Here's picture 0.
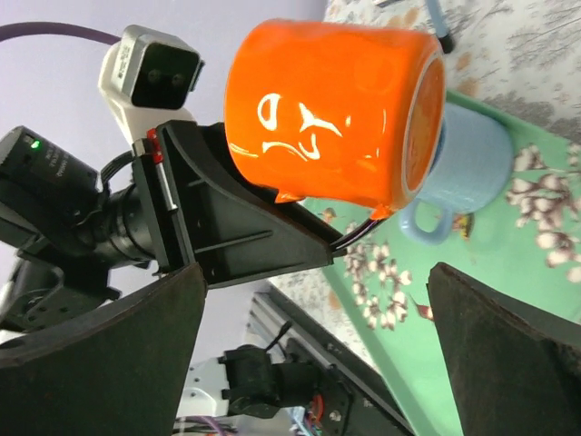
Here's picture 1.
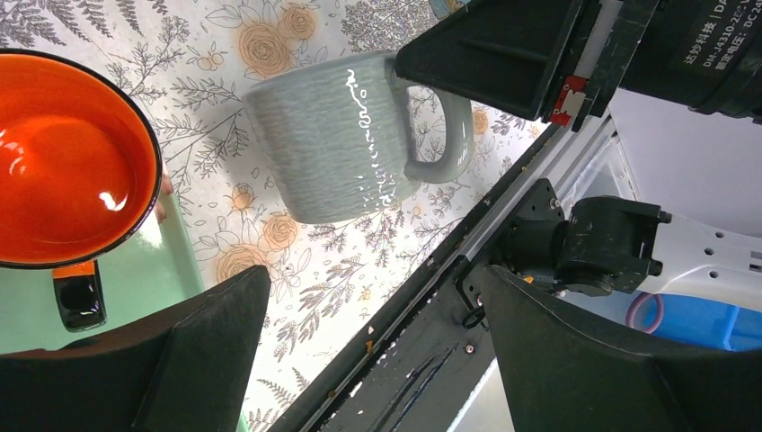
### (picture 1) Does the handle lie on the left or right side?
left

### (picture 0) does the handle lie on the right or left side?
right

